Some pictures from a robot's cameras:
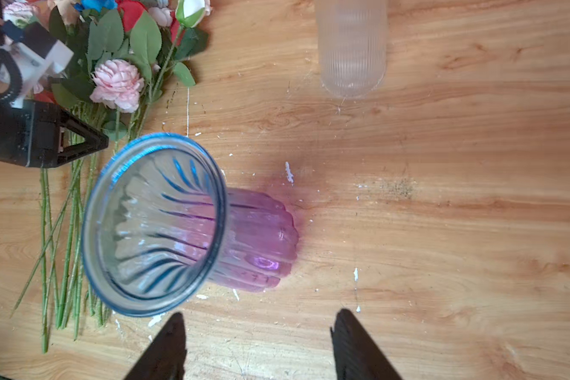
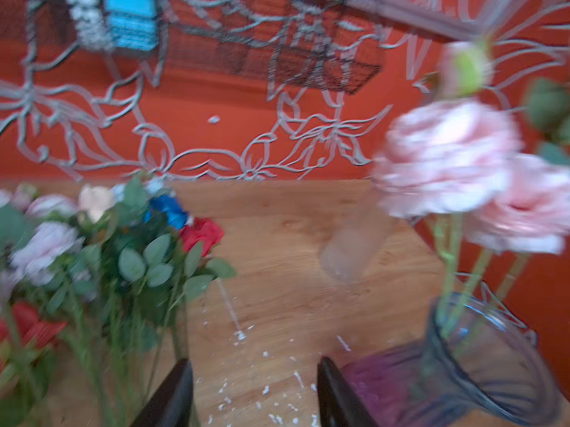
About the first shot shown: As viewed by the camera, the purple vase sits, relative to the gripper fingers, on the left.
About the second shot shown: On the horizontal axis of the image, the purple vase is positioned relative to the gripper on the right.
